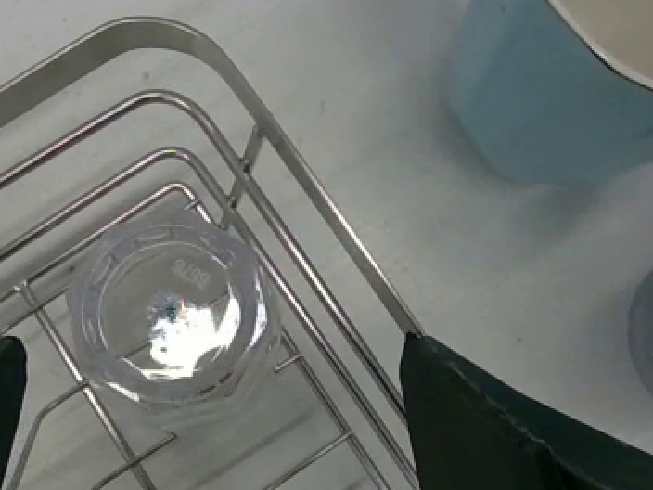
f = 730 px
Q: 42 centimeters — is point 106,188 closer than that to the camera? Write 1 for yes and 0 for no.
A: 1
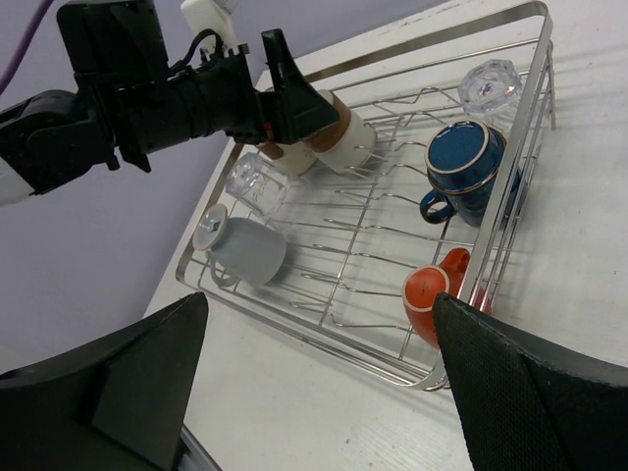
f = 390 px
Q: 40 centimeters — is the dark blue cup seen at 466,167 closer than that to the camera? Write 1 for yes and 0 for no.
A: 1
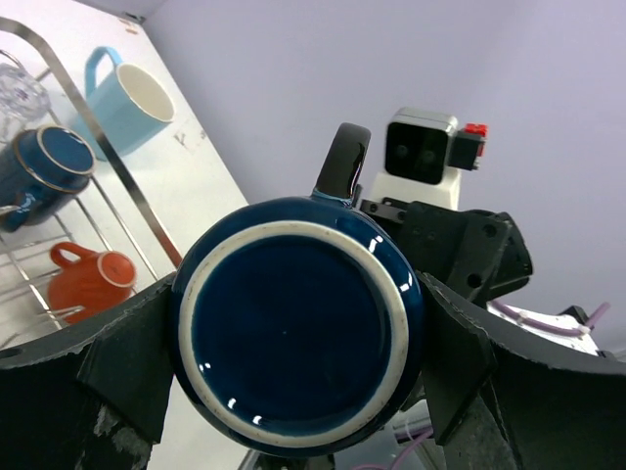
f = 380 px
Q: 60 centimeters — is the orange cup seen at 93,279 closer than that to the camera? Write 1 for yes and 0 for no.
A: 1
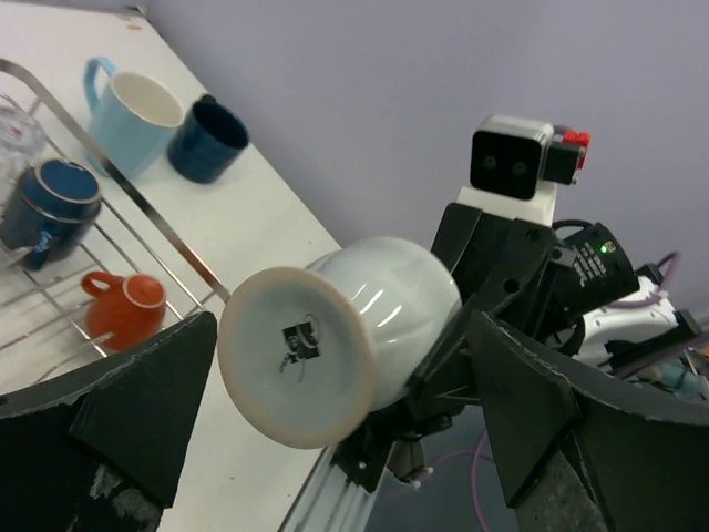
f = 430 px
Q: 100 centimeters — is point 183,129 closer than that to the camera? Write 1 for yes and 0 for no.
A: 1
